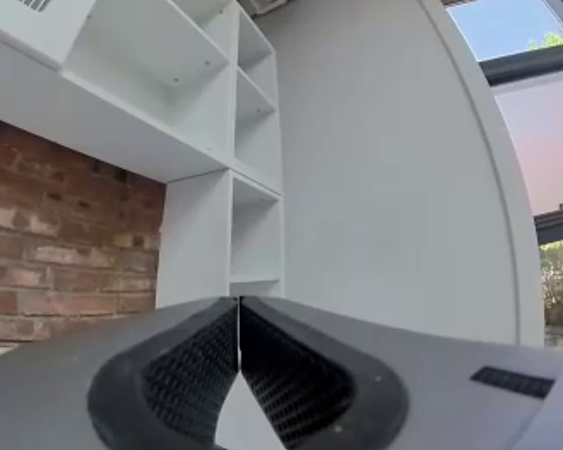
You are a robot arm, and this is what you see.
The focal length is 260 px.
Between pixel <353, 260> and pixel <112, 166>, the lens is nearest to pixel <112, 166>.
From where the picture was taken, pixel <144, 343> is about 7.0 cm away.
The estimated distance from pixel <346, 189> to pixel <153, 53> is 88.5 cm.
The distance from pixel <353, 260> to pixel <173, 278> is 69.4 cm.
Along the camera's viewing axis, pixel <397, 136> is 101.9 cm out.
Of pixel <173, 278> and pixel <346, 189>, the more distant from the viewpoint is pixel <346, 189>.
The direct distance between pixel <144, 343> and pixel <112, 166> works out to 70.2 cm.
